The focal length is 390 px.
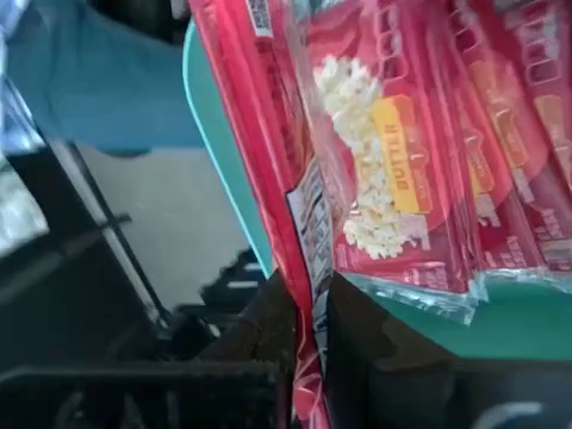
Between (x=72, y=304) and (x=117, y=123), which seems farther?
(x=72, y=304)

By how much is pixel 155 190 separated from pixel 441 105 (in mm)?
1443

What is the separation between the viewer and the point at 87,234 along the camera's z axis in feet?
5.413

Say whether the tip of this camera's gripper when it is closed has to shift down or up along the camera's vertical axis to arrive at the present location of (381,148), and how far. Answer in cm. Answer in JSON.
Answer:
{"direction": "up", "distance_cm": 5.3}

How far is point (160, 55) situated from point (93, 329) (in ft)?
4.825

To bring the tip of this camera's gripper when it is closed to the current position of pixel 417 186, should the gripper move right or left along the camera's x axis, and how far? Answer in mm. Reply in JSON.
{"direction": "right", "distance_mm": 65}

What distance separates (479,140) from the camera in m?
0.212

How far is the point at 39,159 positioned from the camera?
1.532 meters

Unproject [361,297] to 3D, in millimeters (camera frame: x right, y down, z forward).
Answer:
(16, 18, 84)

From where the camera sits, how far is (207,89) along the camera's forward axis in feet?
0.688

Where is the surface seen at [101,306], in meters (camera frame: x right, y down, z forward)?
(-0.823, 0.413, 1.668)

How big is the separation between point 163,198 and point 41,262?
0.567 meters

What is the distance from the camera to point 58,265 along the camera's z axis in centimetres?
154.1

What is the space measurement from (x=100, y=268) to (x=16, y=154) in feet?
1.919

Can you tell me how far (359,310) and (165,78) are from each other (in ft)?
1.783

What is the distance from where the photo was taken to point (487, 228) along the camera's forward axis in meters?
0.230

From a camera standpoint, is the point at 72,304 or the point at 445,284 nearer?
the point at 445,284

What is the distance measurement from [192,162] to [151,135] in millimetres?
759

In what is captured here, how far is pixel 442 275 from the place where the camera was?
0.731 feet

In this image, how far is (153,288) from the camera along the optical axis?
6.100 ft

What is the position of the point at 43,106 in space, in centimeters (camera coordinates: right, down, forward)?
(-40.6, -18.1, 61.8)

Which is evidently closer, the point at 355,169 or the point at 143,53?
the point at 355,169

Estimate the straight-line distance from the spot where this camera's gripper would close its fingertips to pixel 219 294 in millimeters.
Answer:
404

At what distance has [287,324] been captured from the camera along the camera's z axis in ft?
0.239

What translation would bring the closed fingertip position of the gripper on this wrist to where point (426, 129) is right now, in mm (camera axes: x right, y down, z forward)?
(65, -61, 85)

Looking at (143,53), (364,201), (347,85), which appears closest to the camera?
(347,85)

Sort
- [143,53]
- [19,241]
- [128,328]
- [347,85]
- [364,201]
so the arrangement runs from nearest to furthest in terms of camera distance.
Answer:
[347,85] → [364,201] → [143,53] → [19,241] → [128,328]
